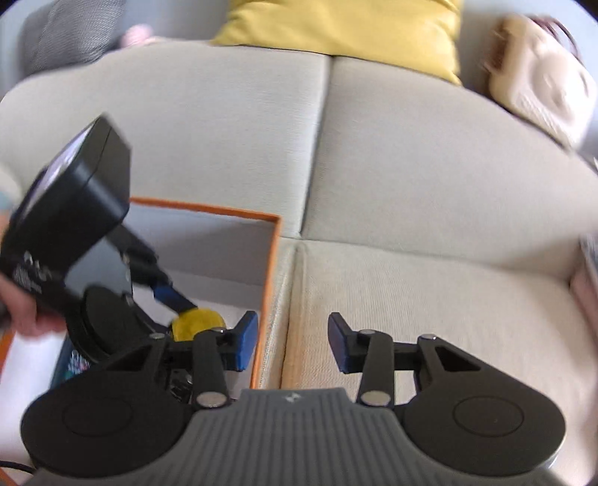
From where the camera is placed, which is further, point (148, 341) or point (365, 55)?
point (365, 55)

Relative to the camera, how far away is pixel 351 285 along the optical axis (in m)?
0.329

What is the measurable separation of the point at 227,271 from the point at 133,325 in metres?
0.144

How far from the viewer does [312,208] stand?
15.75 inches

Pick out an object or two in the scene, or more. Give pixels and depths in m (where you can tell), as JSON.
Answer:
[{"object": "tape measure", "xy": [199, 321]}, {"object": "cream sofa", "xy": [411, 283], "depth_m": 0.337}, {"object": "yellow cushion", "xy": [344, 29], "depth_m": 0.308}, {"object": "box", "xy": [274, 239]}, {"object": "beige bag", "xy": [538, 89]}]

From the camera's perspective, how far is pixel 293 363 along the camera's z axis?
0.246 meters

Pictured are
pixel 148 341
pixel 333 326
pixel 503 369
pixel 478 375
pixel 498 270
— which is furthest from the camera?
pixel 498 270

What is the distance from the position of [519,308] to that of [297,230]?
364mm

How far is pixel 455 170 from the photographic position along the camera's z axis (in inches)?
13.99

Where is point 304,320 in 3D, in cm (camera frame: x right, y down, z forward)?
(0.3, 7.0, 28.7)

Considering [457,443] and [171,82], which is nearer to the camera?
[457,443]

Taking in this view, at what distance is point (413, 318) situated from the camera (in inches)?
11.69

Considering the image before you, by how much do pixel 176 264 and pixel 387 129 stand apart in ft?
1.050

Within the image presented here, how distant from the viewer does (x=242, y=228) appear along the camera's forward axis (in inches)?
8.99

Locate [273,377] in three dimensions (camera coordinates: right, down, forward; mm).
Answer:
(-25, 112, 233)

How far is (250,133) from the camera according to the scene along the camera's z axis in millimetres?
356

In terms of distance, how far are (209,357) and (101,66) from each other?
0.536 meters

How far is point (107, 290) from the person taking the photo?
138mm
